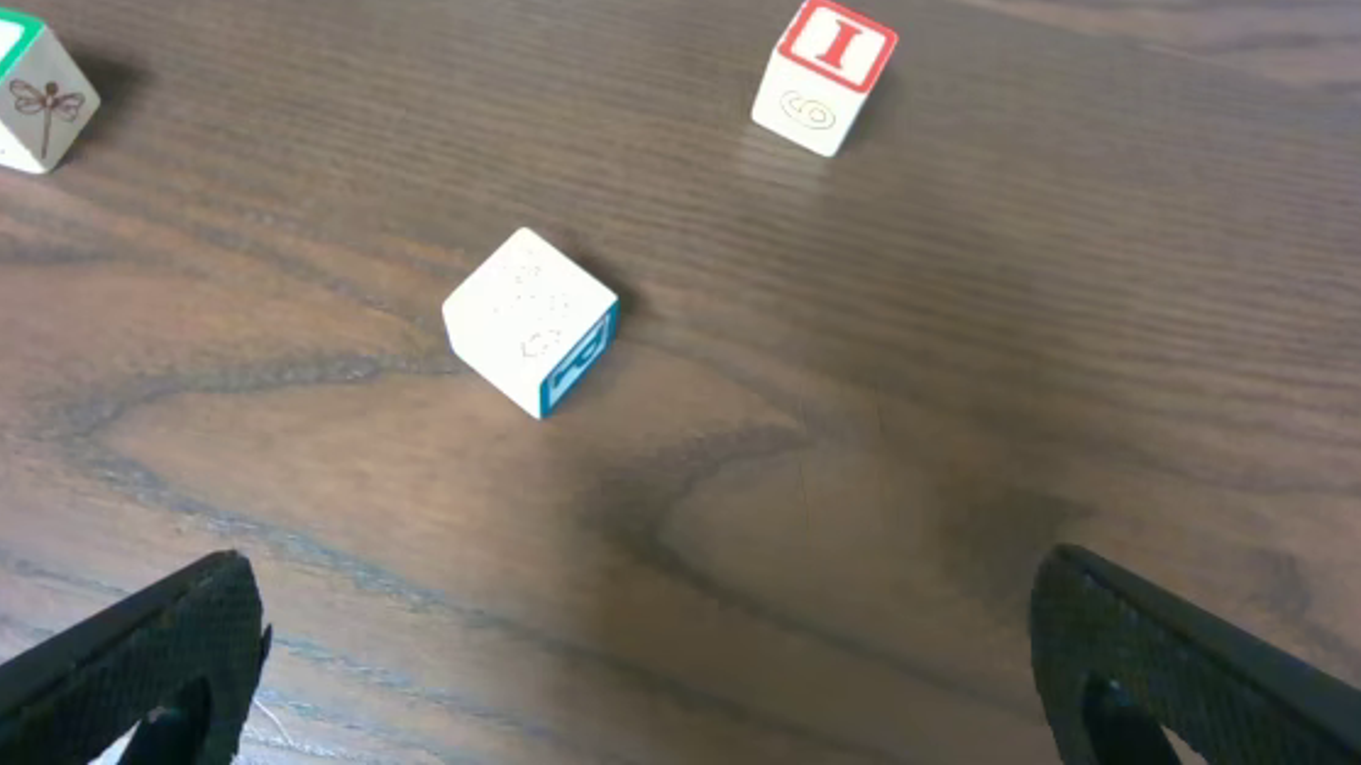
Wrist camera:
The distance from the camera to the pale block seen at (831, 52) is 23.0 centimeters.
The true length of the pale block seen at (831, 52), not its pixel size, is 4.0 centimeters.
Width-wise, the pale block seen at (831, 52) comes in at 2.9 centimeters.
